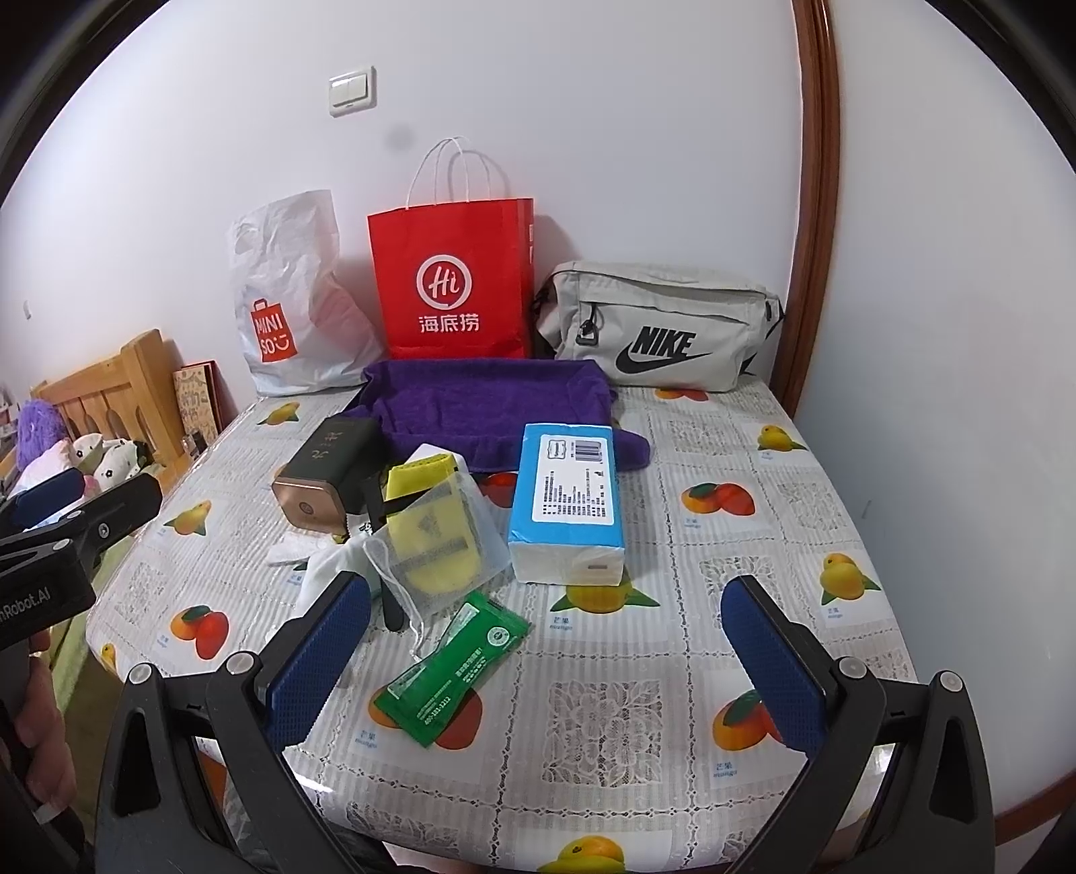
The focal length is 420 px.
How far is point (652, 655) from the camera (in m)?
0.279
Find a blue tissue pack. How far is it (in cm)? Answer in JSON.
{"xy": [572, 505], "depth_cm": 33.2}
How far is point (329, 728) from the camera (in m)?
0.221
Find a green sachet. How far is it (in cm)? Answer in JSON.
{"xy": [451, 669], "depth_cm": 26.9}
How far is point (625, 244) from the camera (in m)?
0.628
